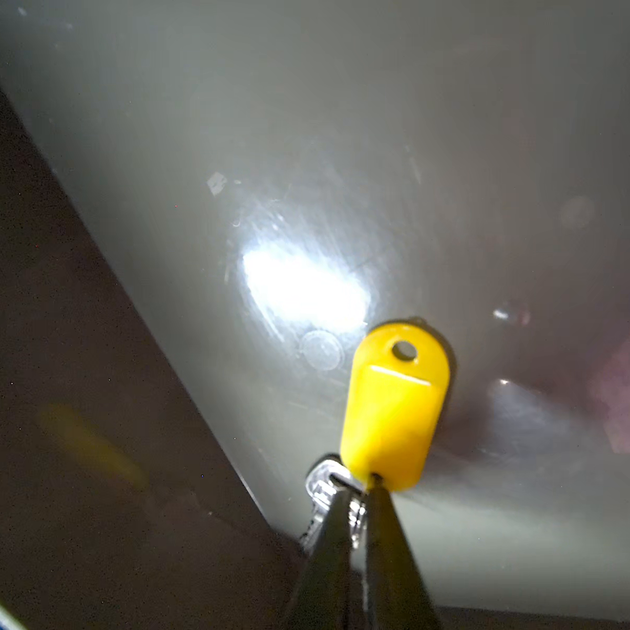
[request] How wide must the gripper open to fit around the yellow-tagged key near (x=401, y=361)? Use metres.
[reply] Roughly 0.022 metres
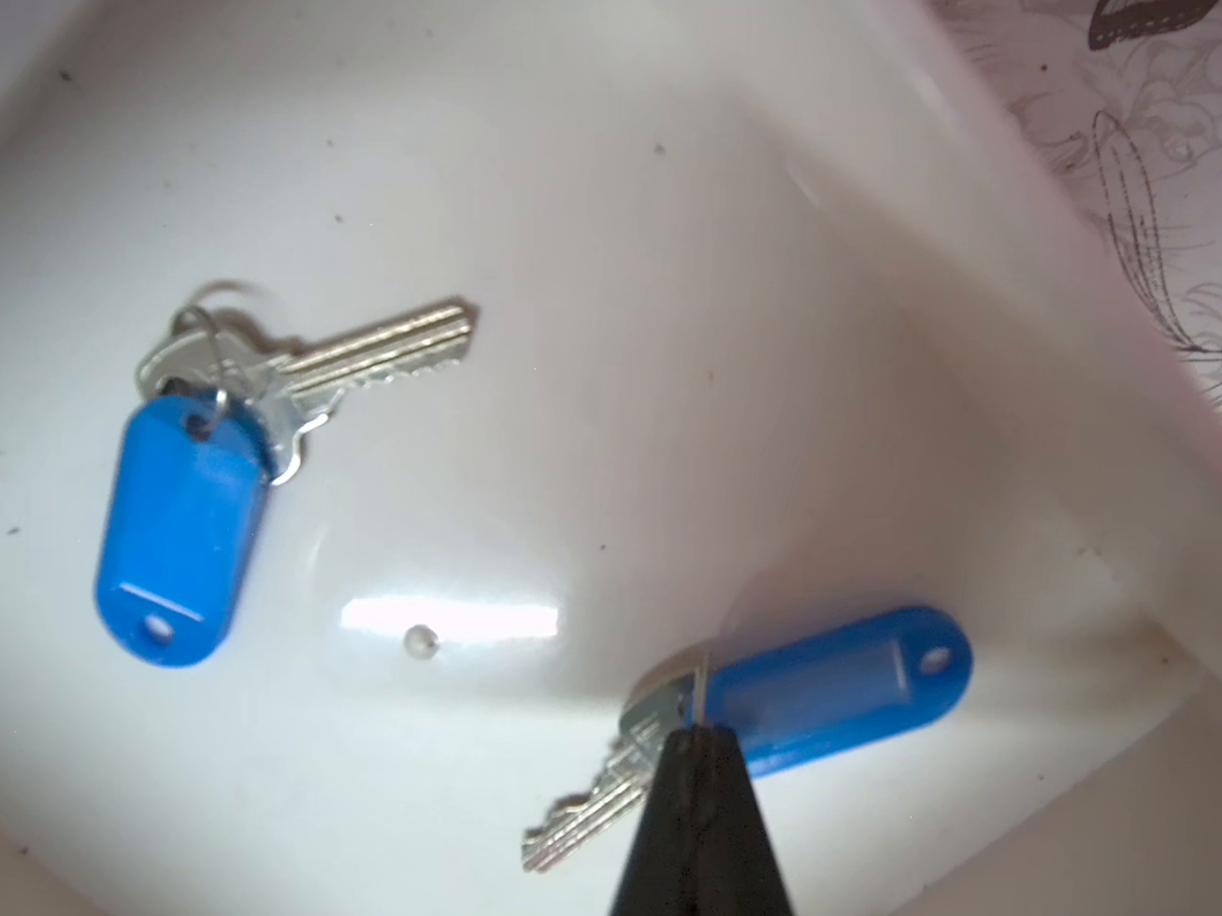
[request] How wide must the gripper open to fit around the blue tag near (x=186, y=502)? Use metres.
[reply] Roughly 0.022 metres
